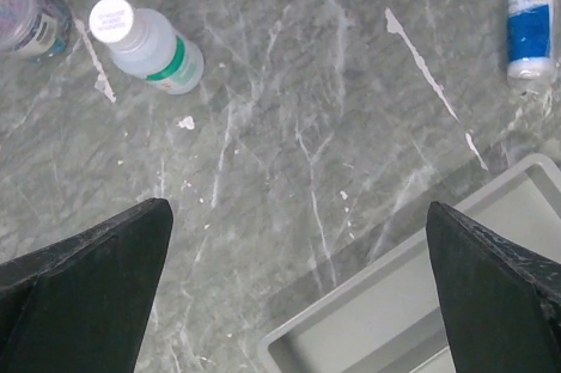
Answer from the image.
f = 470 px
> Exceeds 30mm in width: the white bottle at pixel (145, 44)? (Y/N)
Y
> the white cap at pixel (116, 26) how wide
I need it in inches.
1.1in
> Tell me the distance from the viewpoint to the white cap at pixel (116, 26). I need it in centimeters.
27.7cm
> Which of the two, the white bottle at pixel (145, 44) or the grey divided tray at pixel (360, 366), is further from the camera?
the grey divided tray
